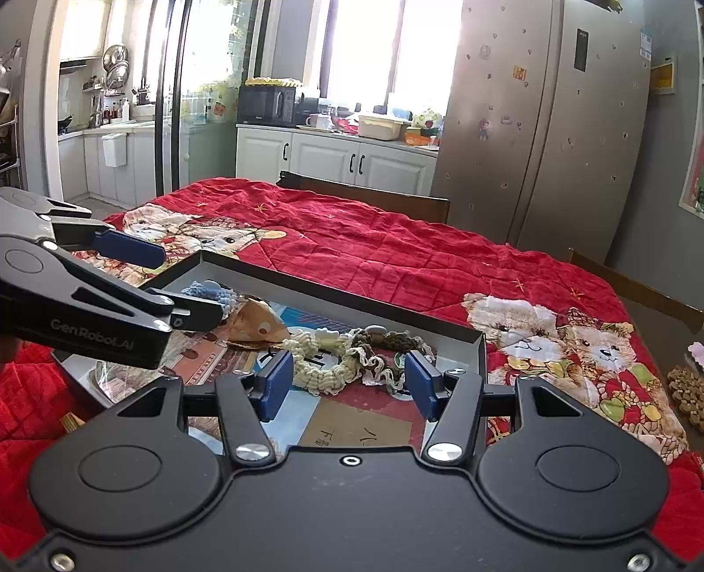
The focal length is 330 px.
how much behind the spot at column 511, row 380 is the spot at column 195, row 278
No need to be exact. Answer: 6 centimeters
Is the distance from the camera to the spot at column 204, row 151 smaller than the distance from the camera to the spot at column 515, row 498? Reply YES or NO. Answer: NO
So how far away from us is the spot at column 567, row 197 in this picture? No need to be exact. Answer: 116 centimeters
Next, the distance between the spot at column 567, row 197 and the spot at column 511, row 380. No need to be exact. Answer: 126 centimeters
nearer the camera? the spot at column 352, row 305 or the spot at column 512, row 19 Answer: the spot at column 352, row 305
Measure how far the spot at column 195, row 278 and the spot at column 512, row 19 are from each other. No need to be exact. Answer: 148 centimeters
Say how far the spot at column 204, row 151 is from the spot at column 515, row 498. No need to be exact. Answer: 236 centimeters
